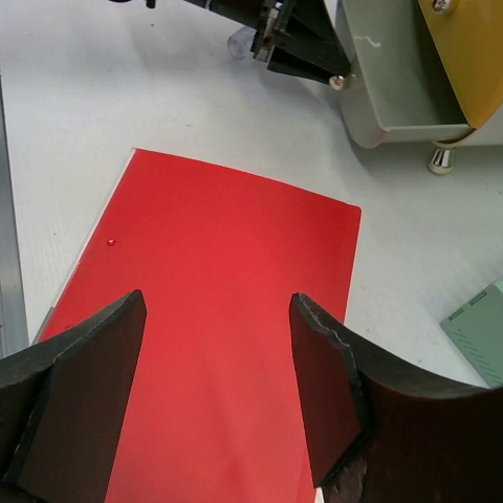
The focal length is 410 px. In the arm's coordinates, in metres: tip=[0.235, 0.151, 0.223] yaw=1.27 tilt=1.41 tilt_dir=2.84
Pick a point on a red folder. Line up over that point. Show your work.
Red folder: at (218, 243)
Where the gripper would land: (221, 405)
Error right in the picture ≈ -0.006 m
Error up in the picture ≈ 0.146 m
Picture right, in the arm's axes = (cos(yaw), sin(yaw)) = (cos(1.27), sin(1.27)) = (0.296, 0.955)
Picture up, in the arm's axes = (-sin(yaw), cos(yaw)) = (-0.955, 0.296)
Move = error right × picture right + error up × picture up = -0.006 × (0.296, 0.955) + 0.146 × (-0.955, 0.296) = (-0.141, 0.037) m
New position = tip + move = (0.235, 0.151) + (-0.141, 0.037) = (0.094, 0.188) m
Length of the move = √((-0.141)² + 0.037²) = 0.146 m
Already lined up (within 0.02 m)? 0.146 ≥ 0.02, so no
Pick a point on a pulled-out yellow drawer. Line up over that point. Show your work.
Pulled-out yellow drawer: at (486, 47)
Where the gripper would land: (221, 405)
Error right in the picture ≈ 0.202 m
Error up in the picture ≈ 0.241 m
Picture right, in the arm's axes = (cos(yaw), sin(yaw)) = (cos(1.27), sin(1.27)) = (0.296, 0.955)
Picture up, in the arm's axes = (-sin(yaw), cos(yaw)) = (-0.955, 0.296)
Move = error right × picture right + error up × picture up = 0.202 × (0.296, 0.955) + 0.241 × (-0.955, 0.296) = (-0.170, 0.264) m
New position = tip + move = (0.235, 0.151) + (-0.170, 0.264) = (0.065, 0.415) m
Length of the move = √((-0.170)² + 0.264²) = 0.314 m
Already lined up (within 0.02 m)? 0.314 ≥ 0.02, so no
